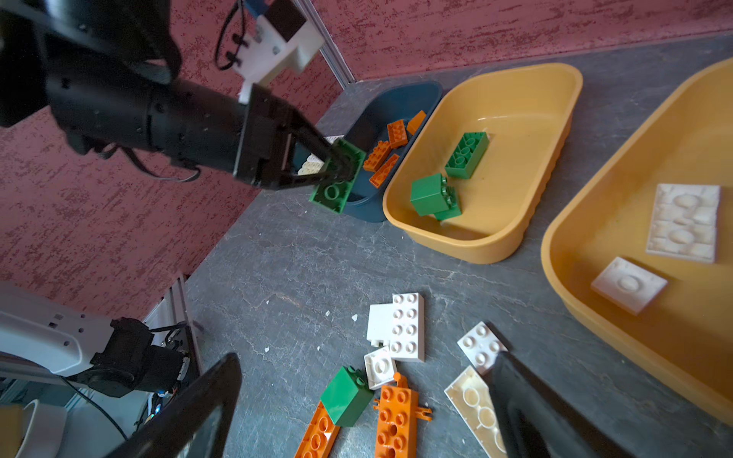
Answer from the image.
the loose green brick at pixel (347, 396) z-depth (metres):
0.258
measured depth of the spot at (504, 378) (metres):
0.088
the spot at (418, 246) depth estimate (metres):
0.346
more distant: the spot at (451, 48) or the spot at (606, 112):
spot at (451, 48)
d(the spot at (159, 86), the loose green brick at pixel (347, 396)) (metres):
0.290
